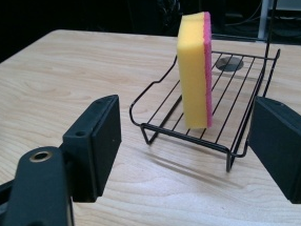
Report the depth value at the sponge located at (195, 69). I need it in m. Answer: I'd estimate 0.210 m.
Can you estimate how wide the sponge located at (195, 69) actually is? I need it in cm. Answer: Somewhere near 3.0 cm.
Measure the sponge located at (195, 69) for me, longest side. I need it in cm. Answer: I'd guess 12.5 cm.
